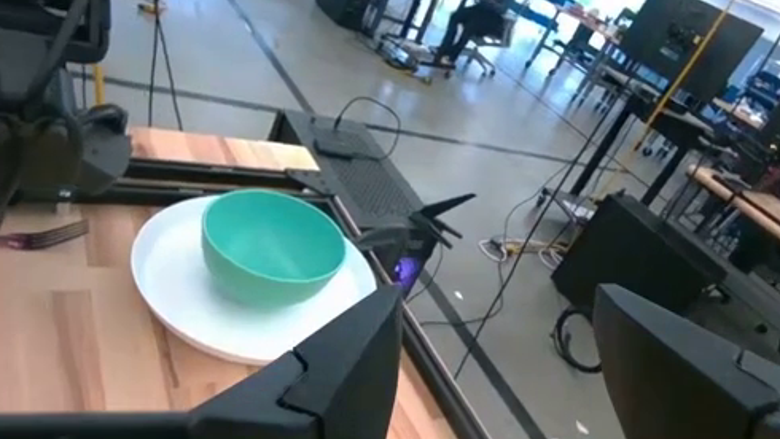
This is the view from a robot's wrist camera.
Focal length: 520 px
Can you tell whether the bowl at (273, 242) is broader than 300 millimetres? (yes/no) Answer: No
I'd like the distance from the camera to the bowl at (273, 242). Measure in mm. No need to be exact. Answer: 602 millimetres
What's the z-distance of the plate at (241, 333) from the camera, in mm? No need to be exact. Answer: 500 millimetres
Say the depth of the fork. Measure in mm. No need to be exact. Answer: 486 millimetres
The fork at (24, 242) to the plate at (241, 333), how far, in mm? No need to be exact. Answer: 220 millimetres
